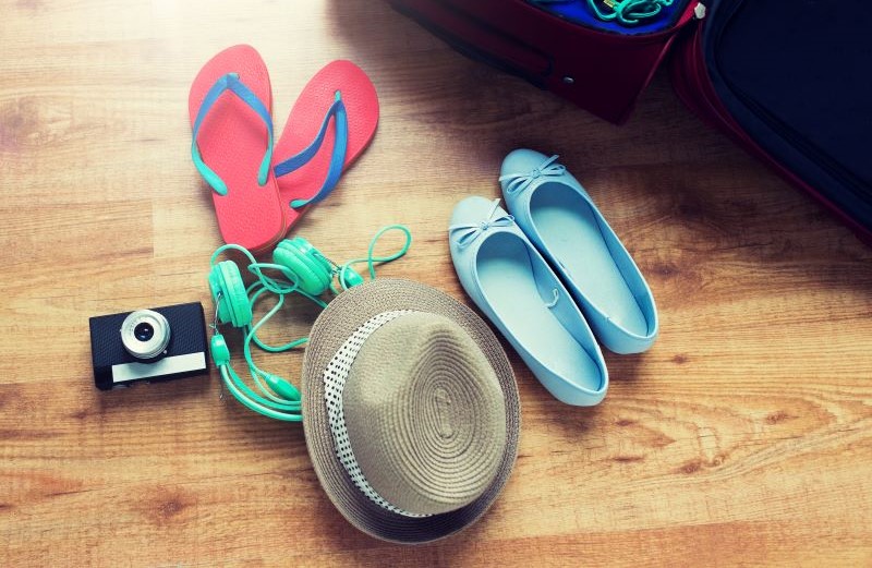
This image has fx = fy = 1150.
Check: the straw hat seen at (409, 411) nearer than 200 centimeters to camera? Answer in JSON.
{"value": true}
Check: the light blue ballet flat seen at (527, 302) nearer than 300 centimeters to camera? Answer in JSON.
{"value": true}
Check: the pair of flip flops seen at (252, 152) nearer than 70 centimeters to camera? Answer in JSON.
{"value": false}
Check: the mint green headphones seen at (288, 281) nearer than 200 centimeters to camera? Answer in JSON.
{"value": true}
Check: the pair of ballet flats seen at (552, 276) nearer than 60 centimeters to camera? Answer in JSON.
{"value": false}
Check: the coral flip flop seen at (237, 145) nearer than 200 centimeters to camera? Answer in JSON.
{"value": true}
